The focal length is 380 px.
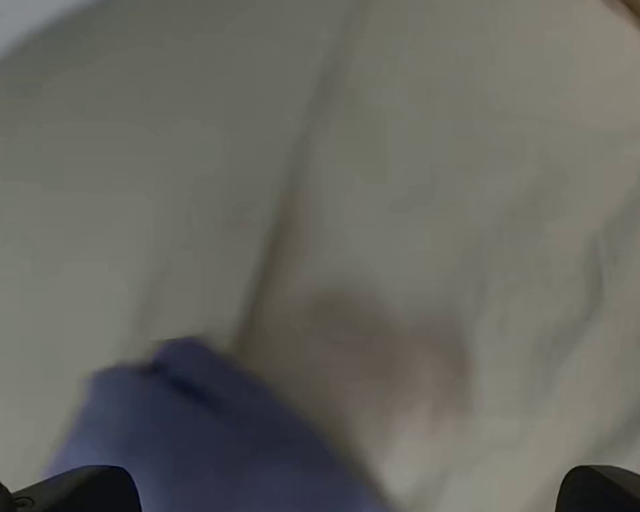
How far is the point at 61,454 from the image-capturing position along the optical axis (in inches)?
6.29

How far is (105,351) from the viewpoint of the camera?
0.615 feet

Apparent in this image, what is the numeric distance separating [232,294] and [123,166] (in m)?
0.15

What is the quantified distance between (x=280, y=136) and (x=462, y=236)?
0.13 m

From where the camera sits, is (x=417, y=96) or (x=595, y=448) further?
(x=417, y=96)

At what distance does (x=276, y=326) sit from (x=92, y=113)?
302mm

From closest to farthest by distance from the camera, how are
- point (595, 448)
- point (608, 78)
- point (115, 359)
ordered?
point (595, 448) < point (115, 359) < point (608, 78)

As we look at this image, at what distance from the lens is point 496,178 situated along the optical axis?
19.7 centimetres

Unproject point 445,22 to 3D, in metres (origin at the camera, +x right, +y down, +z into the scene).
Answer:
(0.105, -0.206, 0.285)

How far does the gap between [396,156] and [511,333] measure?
11.8 cm

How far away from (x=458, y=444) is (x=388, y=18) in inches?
13.10

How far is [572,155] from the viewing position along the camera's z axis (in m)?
0.20

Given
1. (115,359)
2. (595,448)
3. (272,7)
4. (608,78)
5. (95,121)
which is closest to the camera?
(595,448)

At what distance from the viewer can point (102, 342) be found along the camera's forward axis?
19.1 centimetres

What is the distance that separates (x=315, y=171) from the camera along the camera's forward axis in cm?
22.0

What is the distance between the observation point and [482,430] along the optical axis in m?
0.14

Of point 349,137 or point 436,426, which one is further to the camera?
point 349,137

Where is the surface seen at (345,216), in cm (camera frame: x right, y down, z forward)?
(1.3, -2.1, 20.0)

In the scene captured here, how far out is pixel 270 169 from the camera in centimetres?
22.7

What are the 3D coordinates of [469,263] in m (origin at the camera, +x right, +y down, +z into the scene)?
(0.072, 0.003, 0.175)

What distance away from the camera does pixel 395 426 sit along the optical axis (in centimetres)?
14.6

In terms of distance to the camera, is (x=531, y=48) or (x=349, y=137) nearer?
(x=349, y=137)

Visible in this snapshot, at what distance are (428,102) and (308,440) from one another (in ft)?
0.70
